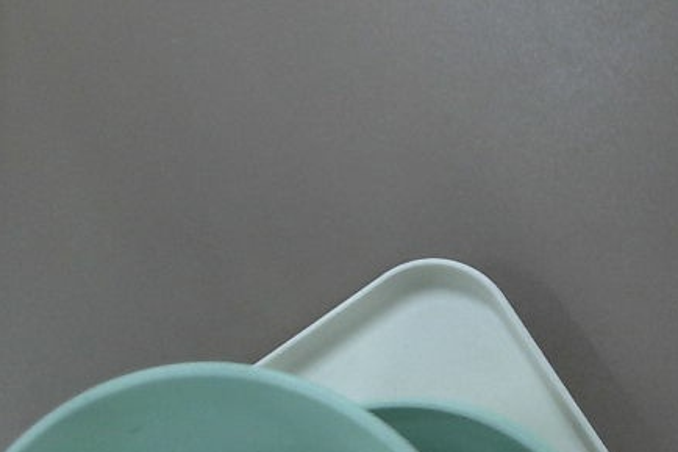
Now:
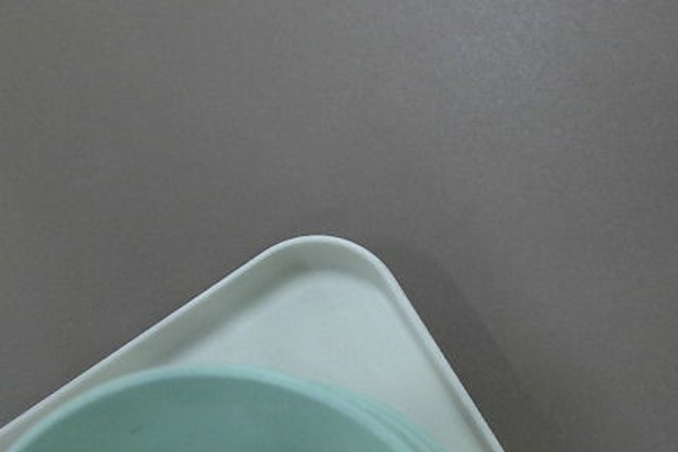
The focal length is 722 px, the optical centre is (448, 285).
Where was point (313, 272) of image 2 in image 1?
[428, 291]
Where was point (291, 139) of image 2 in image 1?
[404, 169]
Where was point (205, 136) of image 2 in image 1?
[325, 167]
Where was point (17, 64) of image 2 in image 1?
[154, 105]
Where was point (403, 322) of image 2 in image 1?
[513, 337]
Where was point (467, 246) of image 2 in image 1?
[570, 265]
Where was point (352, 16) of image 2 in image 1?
[456, 52]
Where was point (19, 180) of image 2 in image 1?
[160, 210]
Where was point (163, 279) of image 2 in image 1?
[292, 298]
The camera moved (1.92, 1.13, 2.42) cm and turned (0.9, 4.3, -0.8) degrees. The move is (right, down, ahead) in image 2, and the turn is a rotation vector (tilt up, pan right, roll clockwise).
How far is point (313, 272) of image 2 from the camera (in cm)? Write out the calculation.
Same point in image 1: (428, 291)
Lens distortion: small
Corrected for the turn = (428, 291) rotated by (-0.9, -4.3, 0.8) degrees = (373, 302)
Parallax in x = 373 - 313 = 60 px
Pixels from centre = 373 - 448 = -75 px
Depth = (focal length * move right - pixels from centre * move ahead) / parallax = (722 * 1.92 - (-75) * 2.42) / 60 = (1386.24 - (-181.5)) / 60 = 1567.74 / 60 = 26.1 cm
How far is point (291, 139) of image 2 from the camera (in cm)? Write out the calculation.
Same point in image 1: (404, 169)
Lens distortion: small
Corrected for the turn = (404, 169) rotated by (-0.9, -4.3, 0.8) degrees = (351, 179)
Parallax in x = 351 - 291 = 60 px
Pixels from centre = 351 - 448 = -97 px
Depth = (focal length * move right - pixels from centre * move ahead) / parallax = (722 * 1.92 - (-97) * 2.42) / 60 = (1386.24 - (-234.74)) / 60 = 1620.98 / 60 = 27.0 cm
